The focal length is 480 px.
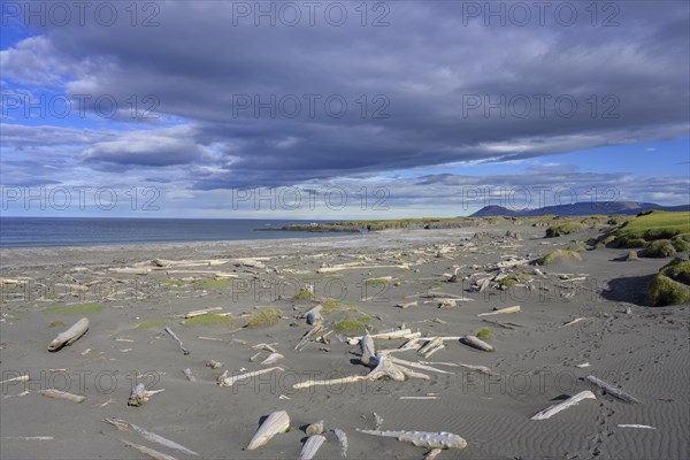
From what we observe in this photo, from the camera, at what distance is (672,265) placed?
55.6ft

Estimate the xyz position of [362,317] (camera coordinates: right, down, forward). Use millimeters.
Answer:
(474, 2341, 12742)

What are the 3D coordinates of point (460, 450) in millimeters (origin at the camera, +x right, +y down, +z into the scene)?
(1466, 2793, 6074)

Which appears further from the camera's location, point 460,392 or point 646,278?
point 646,278

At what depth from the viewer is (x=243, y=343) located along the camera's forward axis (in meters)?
11.3

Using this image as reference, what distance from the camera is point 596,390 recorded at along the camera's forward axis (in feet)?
26.1

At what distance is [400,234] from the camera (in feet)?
246

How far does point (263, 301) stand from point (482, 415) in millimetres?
10462

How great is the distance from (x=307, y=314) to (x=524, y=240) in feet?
124

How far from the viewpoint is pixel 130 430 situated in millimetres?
6820

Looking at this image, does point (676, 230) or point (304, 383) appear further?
point (676, 230)

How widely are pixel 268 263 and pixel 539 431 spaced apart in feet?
77.4

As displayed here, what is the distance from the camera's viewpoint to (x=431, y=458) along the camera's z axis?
579 centimetres

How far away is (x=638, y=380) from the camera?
8484 millimetres

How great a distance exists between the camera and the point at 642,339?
1120 cm

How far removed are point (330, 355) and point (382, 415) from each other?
3.12 meters

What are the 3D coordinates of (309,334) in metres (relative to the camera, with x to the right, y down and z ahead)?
(-0.84, 2.50, 11.52)

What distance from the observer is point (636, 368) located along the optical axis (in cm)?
913

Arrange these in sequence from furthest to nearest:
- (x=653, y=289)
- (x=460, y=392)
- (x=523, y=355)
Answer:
(x=653, y=289), (x=523, y=355), (x=460, y=392)

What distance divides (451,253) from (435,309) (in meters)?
18.4

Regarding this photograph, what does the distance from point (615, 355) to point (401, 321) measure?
17.1ft

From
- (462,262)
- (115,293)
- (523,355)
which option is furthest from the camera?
(462,262)

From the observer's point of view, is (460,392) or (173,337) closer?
(460,392)
